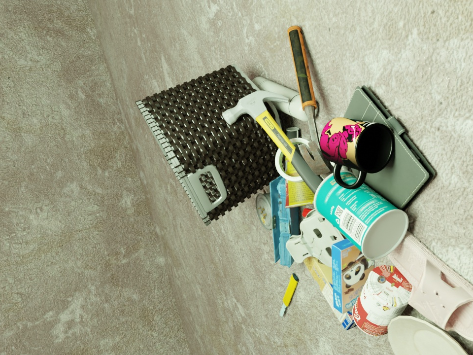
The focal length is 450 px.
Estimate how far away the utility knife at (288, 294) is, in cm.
130.9
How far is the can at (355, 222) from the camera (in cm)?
80.3
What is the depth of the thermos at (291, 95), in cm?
101.8
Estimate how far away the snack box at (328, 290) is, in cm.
102.6
